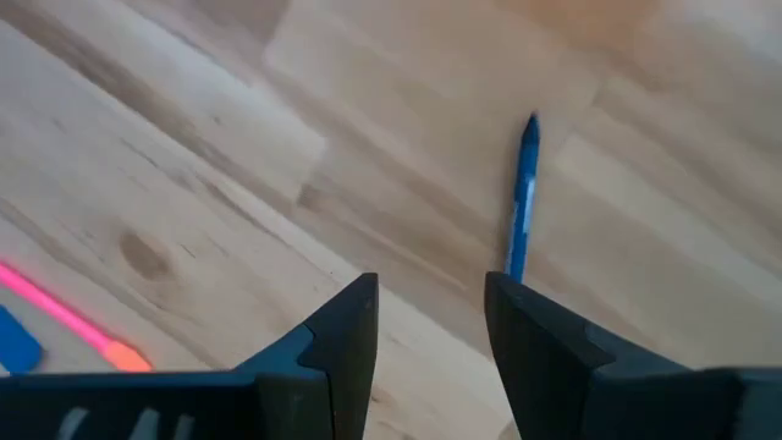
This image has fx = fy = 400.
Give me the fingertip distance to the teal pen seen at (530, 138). 9 cm.
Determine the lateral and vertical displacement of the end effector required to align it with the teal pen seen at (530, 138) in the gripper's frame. 5 cm to the right, then 3 cm up.
